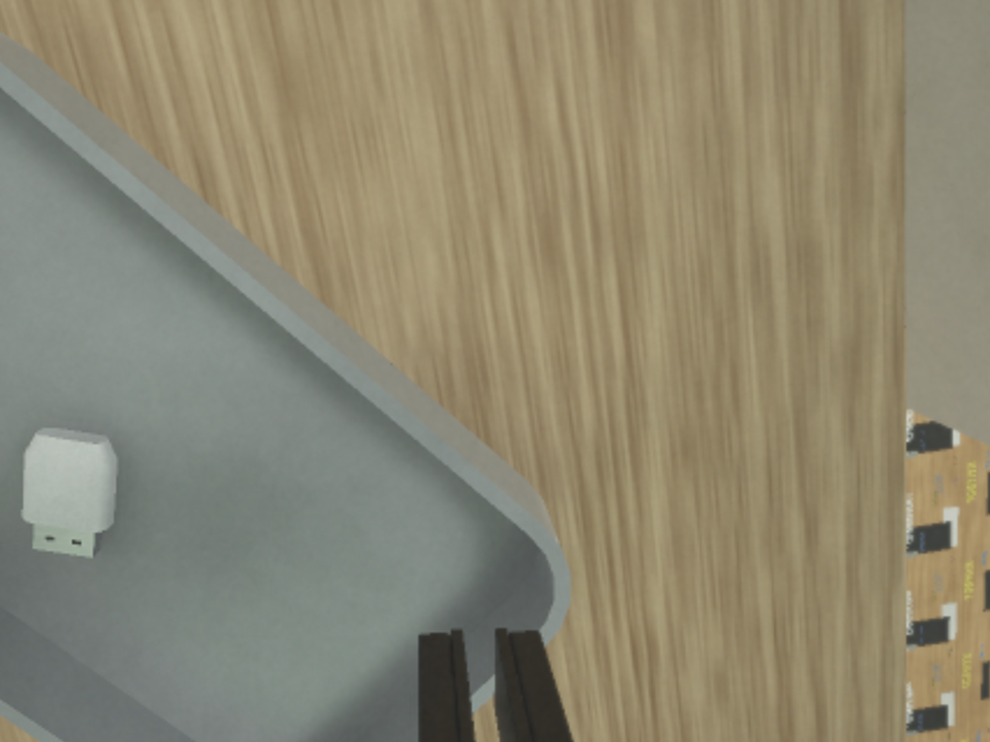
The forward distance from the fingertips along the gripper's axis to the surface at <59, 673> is 0.064 m.
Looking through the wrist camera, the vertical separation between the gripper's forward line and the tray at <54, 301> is 0.058 m up.
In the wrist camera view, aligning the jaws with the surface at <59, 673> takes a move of 0.112 m to the left and 0.048 m down.
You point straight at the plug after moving 0.102 m to the left and 0.009 m up.
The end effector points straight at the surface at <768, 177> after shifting 0.078 m to the right and 0.088 m up.
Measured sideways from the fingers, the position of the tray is 0.103 m to the left.
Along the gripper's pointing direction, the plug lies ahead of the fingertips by 0.060 m.
